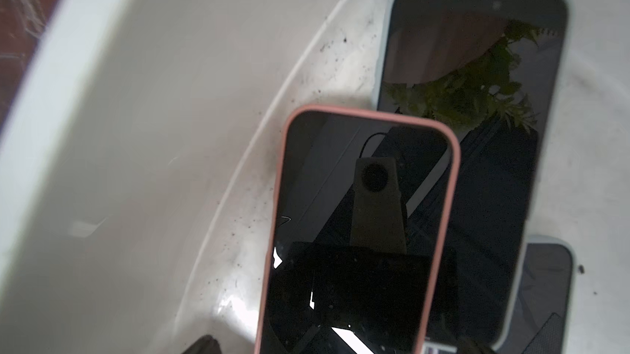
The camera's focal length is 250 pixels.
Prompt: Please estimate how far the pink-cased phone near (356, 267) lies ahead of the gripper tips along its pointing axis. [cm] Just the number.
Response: 2.3

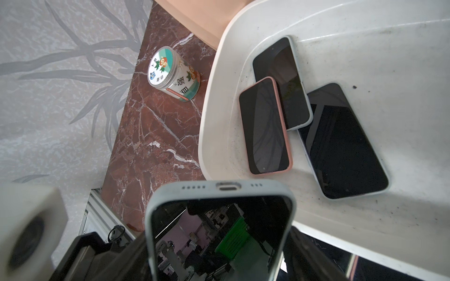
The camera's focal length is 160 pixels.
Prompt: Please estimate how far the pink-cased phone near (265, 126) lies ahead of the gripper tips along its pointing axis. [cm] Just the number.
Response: 18.2

